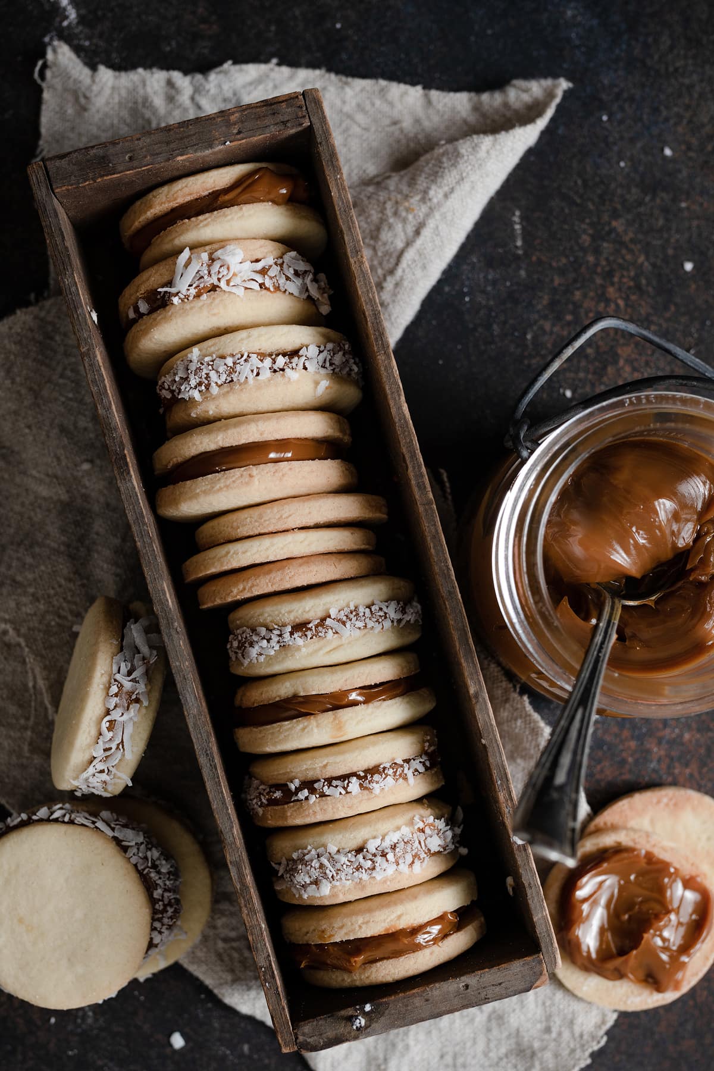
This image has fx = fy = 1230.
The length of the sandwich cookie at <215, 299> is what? About 6.5 centimeters
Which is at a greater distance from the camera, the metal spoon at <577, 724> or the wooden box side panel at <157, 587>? The wooden box side panel
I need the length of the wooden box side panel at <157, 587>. About 29.0 centimeters
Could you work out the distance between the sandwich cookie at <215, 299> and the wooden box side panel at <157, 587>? About 9.2 centimeters
